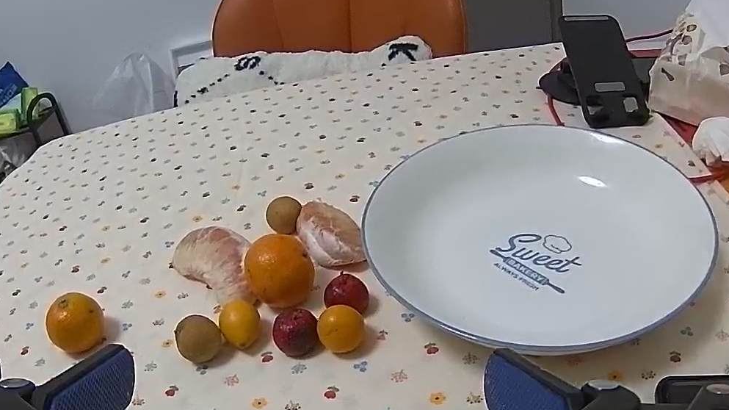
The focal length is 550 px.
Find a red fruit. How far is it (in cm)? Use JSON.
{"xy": [292, 332], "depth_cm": 28.5}
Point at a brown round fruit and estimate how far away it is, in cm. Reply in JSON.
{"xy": [199, 336], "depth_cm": 29.2}
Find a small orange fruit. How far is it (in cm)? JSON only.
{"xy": [280, 269], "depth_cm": 30.7}
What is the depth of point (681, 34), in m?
0.404
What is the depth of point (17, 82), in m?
1.846
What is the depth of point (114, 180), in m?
0.530
